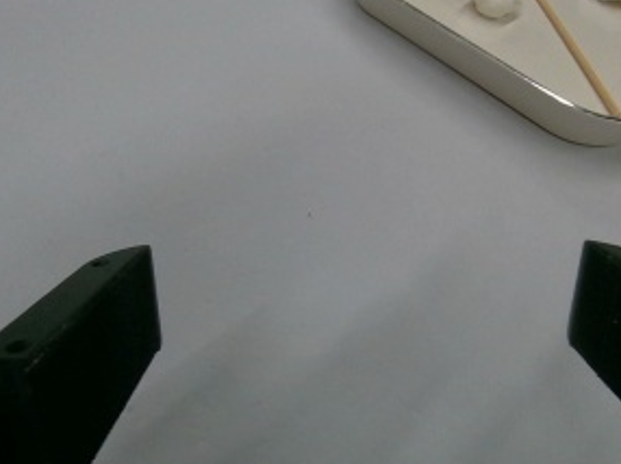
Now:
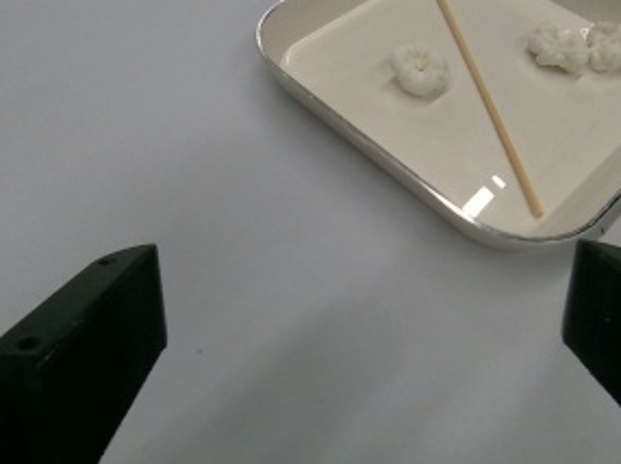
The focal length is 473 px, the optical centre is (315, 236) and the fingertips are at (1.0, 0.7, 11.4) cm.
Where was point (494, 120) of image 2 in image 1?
[567, 41]
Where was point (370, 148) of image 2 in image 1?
[463, 45]
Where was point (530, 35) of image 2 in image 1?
out of view
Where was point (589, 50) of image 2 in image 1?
out of view
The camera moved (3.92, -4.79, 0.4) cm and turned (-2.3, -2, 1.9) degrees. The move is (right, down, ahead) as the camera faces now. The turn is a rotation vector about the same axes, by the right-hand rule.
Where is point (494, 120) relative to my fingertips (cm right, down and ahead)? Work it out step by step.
In image 1: (567, 41)
Lens distortion: small
With the camera's turn undone = (567, 41) rotated by (2.3, 2, -1.9) degrees = (586, 5)
Shift in y = 5 − 120 = -115 px
Pixels from centre = 5 − 236 = -231 px
Depth = (focal length × move down − pixels from centre × move ahead) / shift = (473 × (-4.79) − (-231) × 0.4) / (-115) = (-2265.67 − (-92.4)) / (-115) = -2173.27 / (-115) = 18.9 cm
Right of the camera = (x − centre x) × depth / focal length = (494 − 315) × 18.9 / 473 = 7.2 cm
Down from the camera = (y − centre y) × depth / focal length = (120 − 236) × 18.9 / 473 = -4.6 cm
From the fingertips = (right, down, depth) − fingertips = (7.2, -4.6, 18.9) − (1.0, 0.7, 11.4) = (6.2, -5.3, 7.5) cm
Between the fingers? no
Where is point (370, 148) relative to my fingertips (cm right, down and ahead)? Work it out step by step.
In image 1: (463, 45)
Lens distortion: small
With the camera's turn undone = (463, 45) rotated by (2.3, 2, -1.9) degrees = (477, 15)
Shift in y = 15 − 148 = -133 px
Pixels from centre = 15 − 236 = -221 px
Depth = (focal length × move down − pixels from centre × move ahead) / shift = (473 × (-4.79) − (-221) × 0.4) / (-133) = (-2265.67 − (-88.4)) / (-133) = -2177.27 / (-133) = 16.4 cm
Right of the camera = (x − centre x) × depth / focal length = (370 − 315) × 16.4 / 473 = 1.9 cm
Down from the camera = (y − centre y) × depth / focal length = (148 − 236) × 16.4 / 473 = -3.1 cm
From the fingertips = (right, down, depth) − fingertips = (1.9, -3.1, 16.4) − (1.0, 0.7, 11.4) = (0.9, -3.8, 5.0) cm
Between the fingers? no
